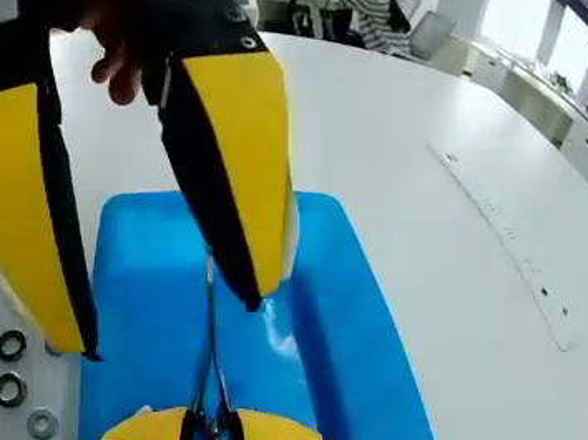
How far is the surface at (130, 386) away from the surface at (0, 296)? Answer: Roughly 100 mm
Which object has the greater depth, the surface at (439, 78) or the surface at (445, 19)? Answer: The surface at (445, 19)
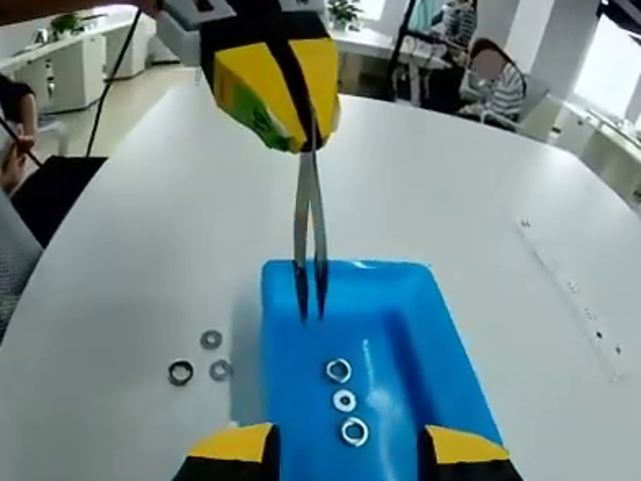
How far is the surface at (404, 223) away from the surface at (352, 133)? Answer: Roughly 258 mm
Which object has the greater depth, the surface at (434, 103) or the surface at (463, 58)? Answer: The surface at (434, 103)
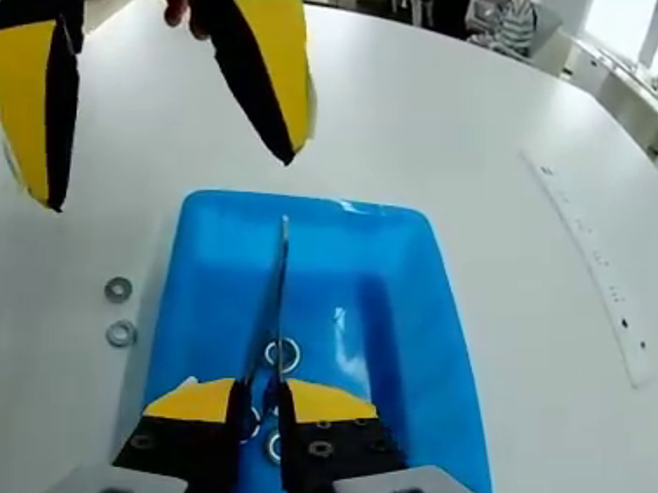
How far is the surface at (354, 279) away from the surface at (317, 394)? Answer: Roughly 114 mm
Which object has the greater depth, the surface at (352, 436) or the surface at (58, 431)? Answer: The surface at (58, 431)
